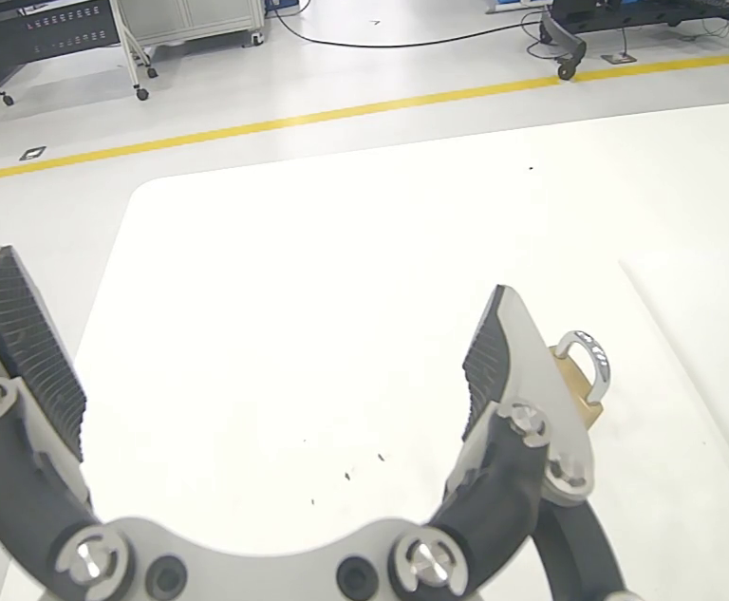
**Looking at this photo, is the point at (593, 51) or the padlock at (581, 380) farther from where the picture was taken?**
the point at (593, 51)

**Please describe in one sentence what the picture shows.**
An open two-fingered robotic gripper is positioned over a white surface, with a brass padlock partly hidden behind its right finger and a grey floor marked by a yellow line in the background.

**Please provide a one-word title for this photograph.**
Gripper

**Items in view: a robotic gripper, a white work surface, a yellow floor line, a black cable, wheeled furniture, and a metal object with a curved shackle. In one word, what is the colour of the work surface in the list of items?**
White

